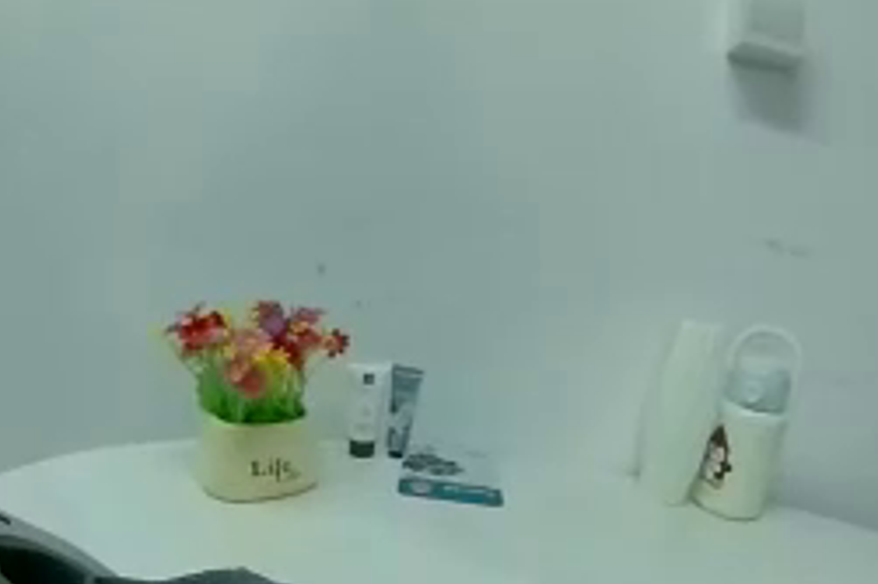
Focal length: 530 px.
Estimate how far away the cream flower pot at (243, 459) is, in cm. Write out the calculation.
Real span: about 11.9 cm
Edges: (197, 456), (315, 464)
Span in pixels = sqrt((315 - 197)^2 + (464 - 456)^2) = 118 px
Distance from the camera = focal length * real span / span in pixels = 530 * 11.9 / 118 = 53.4 cm
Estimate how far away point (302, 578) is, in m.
0.403
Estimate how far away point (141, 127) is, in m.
0.679
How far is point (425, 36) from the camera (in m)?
0.586
